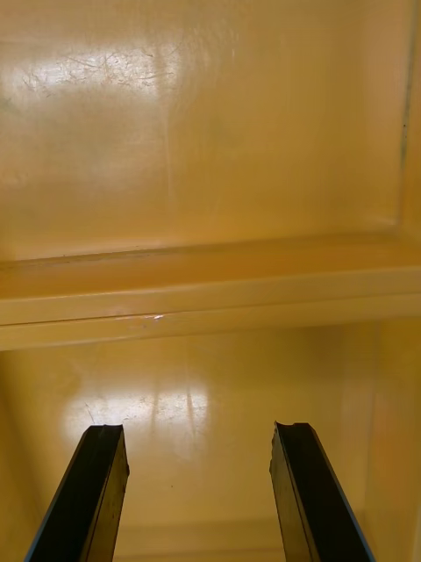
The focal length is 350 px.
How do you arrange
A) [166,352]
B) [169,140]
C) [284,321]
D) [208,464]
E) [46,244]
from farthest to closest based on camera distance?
[208,464] → [166,352] → [46,244] → [169,140] → [284,321]

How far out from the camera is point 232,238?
0.780 feet

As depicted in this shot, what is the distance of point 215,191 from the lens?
228 millimetres

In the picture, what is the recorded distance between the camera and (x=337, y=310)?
0.18 meters

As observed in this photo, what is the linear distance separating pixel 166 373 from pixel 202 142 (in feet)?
0.56

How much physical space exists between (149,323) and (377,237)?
0.16 meters

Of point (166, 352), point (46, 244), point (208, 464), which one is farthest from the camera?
point (208, 464)

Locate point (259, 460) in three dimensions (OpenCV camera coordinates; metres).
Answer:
(0.049, 0.162, 0.295)

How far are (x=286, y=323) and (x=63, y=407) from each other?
0.663 feet

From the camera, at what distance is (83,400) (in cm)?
27.8

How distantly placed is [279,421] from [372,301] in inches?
5.88

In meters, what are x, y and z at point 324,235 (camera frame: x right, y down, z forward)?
(0.084, -0.025, 0.236)

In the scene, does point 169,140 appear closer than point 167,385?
Yes

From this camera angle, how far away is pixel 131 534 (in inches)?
12.73

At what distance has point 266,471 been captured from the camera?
299mm

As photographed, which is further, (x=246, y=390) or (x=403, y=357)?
(x=246, y=390)

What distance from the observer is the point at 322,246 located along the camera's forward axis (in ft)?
0.73

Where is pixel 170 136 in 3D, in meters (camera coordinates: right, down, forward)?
(-0.020, -0.086, 0.218)

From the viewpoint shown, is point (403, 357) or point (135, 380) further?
point (135, 380)

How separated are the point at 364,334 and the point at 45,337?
22.0 cm

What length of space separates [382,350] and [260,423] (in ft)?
0.37

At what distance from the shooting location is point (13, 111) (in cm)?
21.4

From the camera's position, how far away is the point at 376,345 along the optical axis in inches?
10.25
